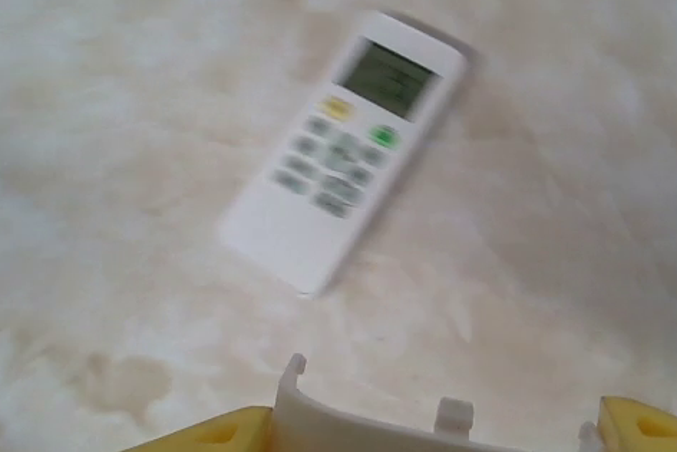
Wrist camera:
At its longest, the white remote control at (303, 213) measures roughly 13 centimeters.
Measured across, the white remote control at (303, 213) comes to 5 centimeters.
